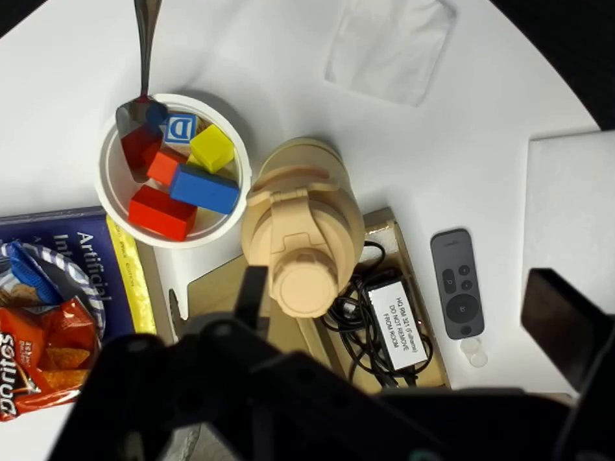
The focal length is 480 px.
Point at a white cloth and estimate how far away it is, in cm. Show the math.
Pixel: (389, 49)
Endpoints: (337, 25), (438, 59)
Size in the image = √((438 - 337)² + (59 - 25)²) = 107 px
Actual size ≈ 10.5 cm
Depth = focal length · actual size / size in the image = 480 · 10.5 / 107 = 47.1 cm
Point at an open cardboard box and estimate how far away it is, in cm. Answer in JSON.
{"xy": [404, 253], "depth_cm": 53.3}
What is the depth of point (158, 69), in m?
0.489
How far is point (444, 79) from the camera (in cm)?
49.2
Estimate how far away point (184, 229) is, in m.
0.470
